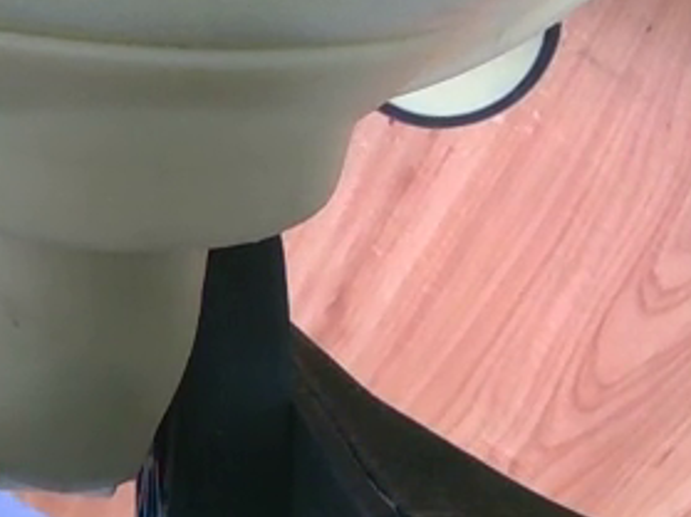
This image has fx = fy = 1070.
Input: What depth would a depth sensor at the camera report for the short pale stub @ [73, 352]? Report lengths in inches.
Output: 3.6 inches
Input: How far does the surface at [352, 171] lie from the point of view of this shot? Report lengths in inches.
Output: 14.0 inches
Input: Which lies at a shorter distance from the camera: the surface at [370, 186] or the surface at [117, 350]?
Output: The surface at [117, 350]
